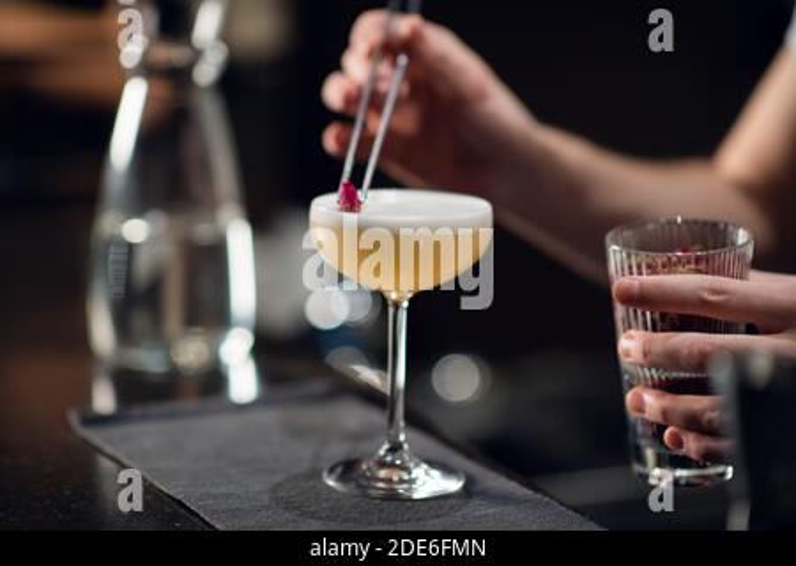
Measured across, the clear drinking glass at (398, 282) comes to 8 centimetres.
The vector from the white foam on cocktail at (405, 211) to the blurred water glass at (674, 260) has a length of 15 centimetres.
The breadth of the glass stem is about 1 centimetre.
